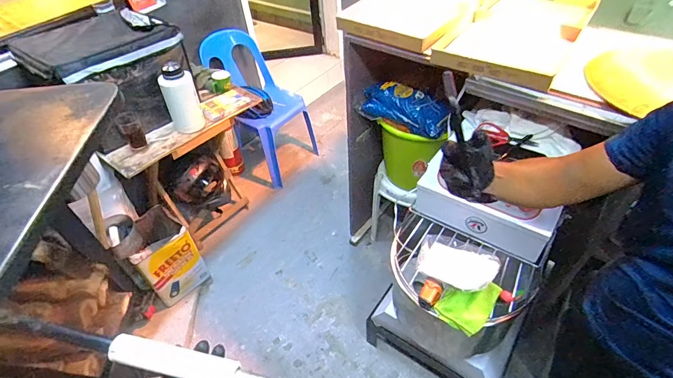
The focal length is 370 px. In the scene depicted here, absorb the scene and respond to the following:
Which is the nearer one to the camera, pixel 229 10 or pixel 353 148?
pixel 353 148

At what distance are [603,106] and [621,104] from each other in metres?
0.231

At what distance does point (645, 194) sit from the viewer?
702 millimetres

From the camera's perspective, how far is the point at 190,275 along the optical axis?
1.706 meters

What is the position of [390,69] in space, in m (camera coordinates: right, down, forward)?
(0.183, -0.409, 1.277)

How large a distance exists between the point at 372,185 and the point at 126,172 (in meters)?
1.015

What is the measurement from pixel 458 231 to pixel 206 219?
1.398 meters

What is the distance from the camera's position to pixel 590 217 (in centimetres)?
90.6

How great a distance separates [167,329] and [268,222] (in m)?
0.713

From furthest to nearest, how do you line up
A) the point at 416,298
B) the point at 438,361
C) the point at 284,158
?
the point at 284,158
the point at 438,361
the point at 416,298

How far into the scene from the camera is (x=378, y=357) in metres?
1.531

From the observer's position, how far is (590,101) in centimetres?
85.2

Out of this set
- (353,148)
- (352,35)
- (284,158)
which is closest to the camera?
(352,35)

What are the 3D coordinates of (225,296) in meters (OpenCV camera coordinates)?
(-0.529, 0.513, 1.777)

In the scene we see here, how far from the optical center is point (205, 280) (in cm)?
176.7

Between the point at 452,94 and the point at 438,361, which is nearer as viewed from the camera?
the point at 452,94

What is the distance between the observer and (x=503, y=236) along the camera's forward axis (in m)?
1.000

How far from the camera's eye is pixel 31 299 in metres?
1.092

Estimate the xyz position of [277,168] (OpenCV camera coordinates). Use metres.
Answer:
(-0.335, -0.117, 2.127)

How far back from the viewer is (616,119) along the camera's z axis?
818mm

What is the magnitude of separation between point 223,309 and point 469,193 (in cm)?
152.2

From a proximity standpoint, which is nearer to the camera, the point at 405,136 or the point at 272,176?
the point at 405,136

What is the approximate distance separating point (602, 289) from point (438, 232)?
1.351 ft
